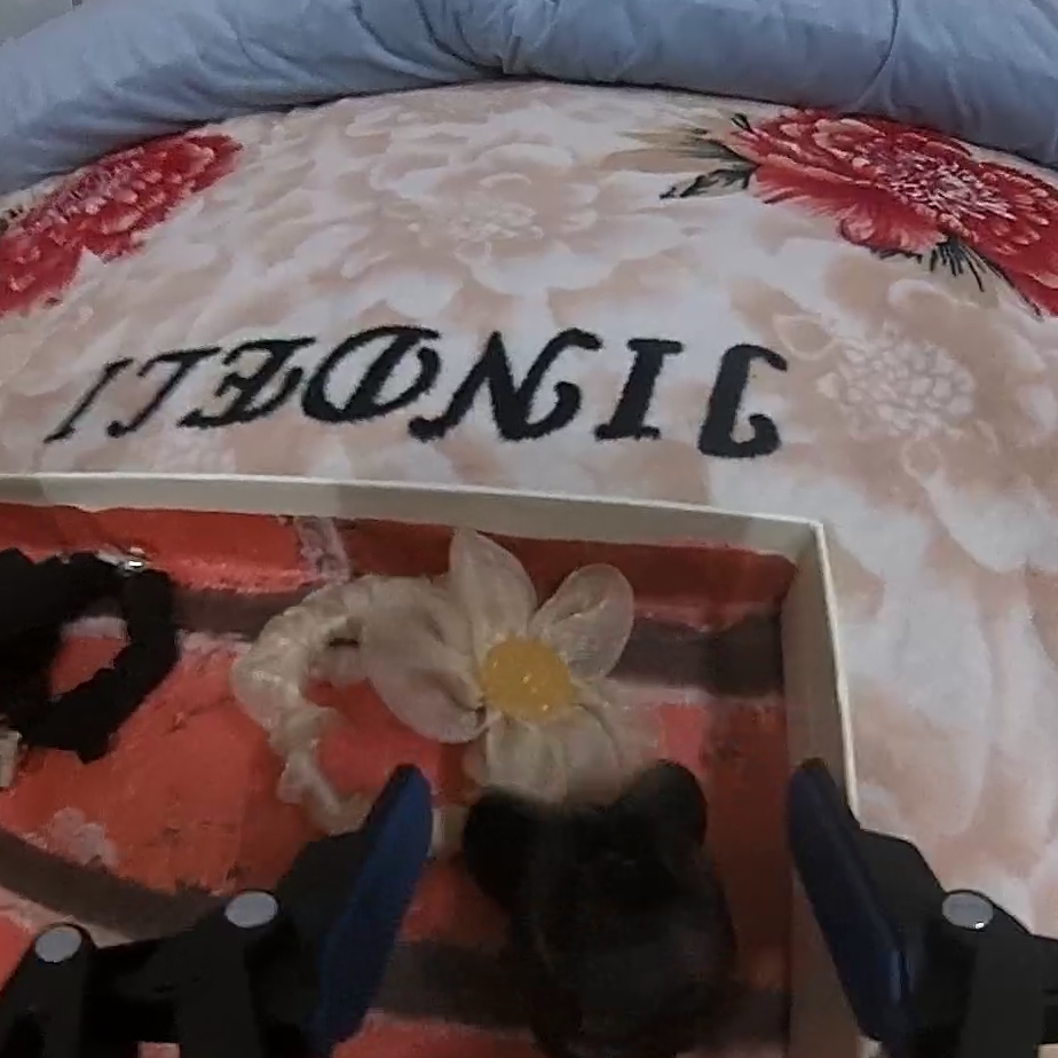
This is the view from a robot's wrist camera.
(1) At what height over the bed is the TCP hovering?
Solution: 1.8 centimeters
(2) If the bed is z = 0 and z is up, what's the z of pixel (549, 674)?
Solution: 2.1 centimeters
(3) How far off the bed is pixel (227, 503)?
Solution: 2.4 centimeters
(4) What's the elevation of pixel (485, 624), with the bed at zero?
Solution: 2.7 centimeters
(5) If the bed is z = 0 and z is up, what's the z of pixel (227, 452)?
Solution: 0.0 centimeters
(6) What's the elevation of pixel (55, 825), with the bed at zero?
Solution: 0.0 centimeters
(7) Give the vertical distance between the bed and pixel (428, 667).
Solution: 2.7 centimeters
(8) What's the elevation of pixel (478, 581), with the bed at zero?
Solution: 2.9 centimeters
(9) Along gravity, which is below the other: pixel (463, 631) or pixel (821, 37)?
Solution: pixel (463, 631)
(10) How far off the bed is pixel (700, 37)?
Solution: 4.6 centimeters
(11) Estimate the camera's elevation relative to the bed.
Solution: 14.6 centimeters
